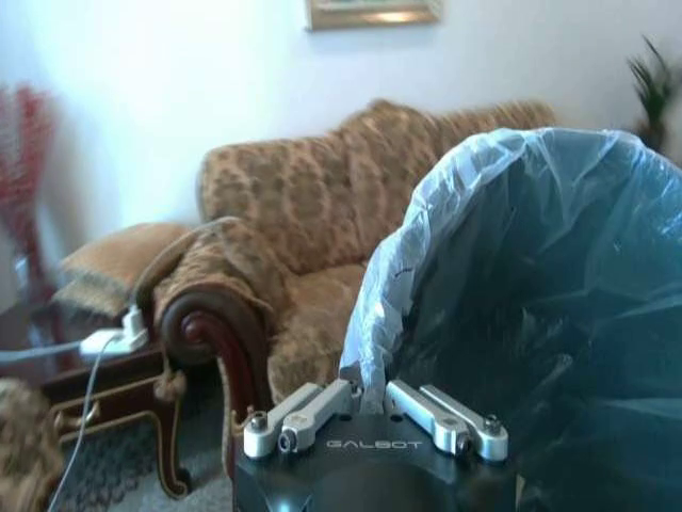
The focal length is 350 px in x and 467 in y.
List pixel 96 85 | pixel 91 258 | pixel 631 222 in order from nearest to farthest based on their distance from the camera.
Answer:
pixel 631 222 < pixel 91 258 < pixel 96 85

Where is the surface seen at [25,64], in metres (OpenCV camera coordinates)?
(-1.481, -0.670, 1.580)

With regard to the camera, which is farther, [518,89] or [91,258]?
[518,89]

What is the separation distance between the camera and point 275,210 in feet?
5.524

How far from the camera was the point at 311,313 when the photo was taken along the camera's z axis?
1337mm

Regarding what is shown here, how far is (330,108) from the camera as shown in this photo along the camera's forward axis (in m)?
1.963

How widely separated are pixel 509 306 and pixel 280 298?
113.3cm

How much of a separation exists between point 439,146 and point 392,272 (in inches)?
71.51

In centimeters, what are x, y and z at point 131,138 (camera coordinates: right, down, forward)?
(-109.0, -45.9, 173.4)

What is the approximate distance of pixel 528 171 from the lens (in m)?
0.215

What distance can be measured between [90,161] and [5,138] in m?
0.298

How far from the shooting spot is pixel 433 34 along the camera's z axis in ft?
6.699

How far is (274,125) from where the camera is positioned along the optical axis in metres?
1.899

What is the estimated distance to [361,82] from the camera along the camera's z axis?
198.6cm

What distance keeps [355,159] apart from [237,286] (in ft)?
2.926

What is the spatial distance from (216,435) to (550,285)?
151.0cm

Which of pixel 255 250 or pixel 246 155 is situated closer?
pixel 255 250

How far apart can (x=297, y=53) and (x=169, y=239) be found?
0.988 metres

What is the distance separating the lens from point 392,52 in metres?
2.003

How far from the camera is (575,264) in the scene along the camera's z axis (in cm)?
23.8

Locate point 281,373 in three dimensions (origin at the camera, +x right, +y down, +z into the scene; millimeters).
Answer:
(-221, 291, 1171)

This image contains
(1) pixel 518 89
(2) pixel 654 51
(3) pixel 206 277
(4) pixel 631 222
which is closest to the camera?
(4) pixel 631 222
